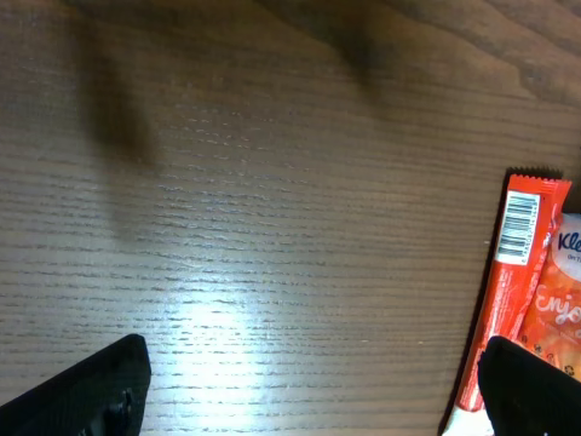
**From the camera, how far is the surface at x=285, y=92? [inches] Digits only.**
5.6

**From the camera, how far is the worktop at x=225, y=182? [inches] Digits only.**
5.8

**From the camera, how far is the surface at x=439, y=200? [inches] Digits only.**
6.6

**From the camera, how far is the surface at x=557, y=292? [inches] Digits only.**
6.7

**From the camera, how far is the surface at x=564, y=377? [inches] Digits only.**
2.7

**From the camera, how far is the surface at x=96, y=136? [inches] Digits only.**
5.2

